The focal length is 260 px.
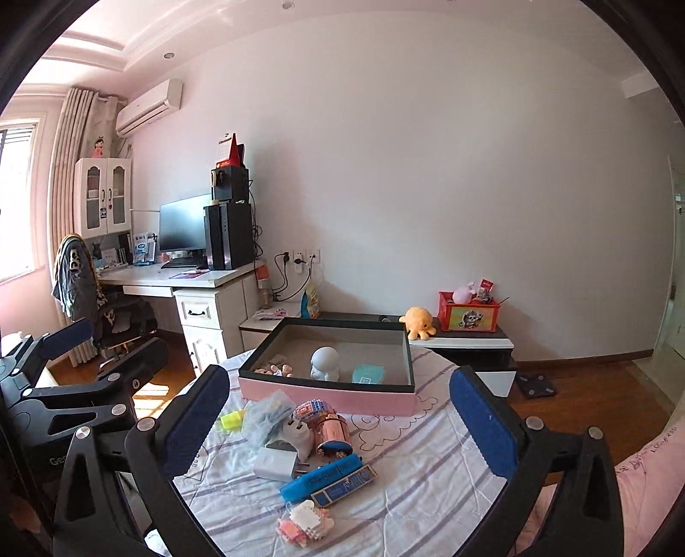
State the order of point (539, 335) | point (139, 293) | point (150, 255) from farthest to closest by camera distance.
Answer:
point (150, 255) > point (539, 335) > point (139, 293)

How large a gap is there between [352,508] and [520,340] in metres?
1.775

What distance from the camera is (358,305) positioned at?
1634mm

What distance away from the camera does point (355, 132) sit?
1.355 meters

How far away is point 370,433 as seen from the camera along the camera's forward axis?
339 millimetres

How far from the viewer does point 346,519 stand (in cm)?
20.4

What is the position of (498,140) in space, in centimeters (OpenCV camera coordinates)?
(98.8, -93.8, 118.7)

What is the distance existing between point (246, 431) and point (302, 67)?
1.955 m

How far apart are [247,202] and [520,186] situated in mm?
1689

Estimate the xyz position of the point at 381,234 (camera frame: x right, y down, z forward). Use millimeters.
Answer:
(257, -345, 1491)

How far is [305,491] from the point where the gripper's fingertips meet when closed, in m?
0.210

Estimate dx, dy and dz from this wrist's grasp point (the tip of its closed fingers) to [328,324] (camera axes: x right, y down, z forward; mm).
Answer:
(-22, 34, 474)

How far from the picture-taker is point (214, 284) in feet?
3.852

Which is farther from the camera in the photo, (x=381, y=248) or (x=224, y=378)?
(x=381, y=248)

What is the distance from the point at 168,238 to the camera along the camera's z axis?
1.607 m

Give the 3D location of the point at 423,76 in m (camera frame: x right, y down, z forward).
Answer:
(0.534, -1.352, 1.162)

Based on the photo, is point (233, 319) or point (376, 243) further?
point (376, 243)

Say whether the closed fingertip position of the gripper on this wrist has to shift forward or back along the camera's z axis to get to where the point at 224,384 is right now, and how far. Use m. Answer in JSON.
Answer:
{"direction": "back", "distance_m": 0.029}

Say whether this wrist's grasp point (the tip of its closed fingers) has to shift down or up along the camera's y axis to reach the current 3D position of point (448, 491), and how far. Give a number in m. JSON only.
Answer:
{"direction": "down", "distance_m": 0.194}

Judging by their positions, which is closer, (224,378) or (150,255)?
(224,378)

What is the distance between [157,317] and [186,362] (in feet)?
2.341

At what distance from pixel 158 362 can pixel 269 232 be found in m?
1.591

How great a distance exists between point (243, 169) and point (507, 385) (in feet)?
6.412

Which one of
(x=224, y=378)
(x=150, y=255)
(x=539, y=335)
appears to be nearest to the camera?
(x=224, y=378)

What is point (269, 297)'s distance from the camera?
163.3 cm

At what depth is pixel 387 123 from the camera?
1.305 m

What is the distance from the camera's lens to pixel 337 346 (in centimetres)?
58.7
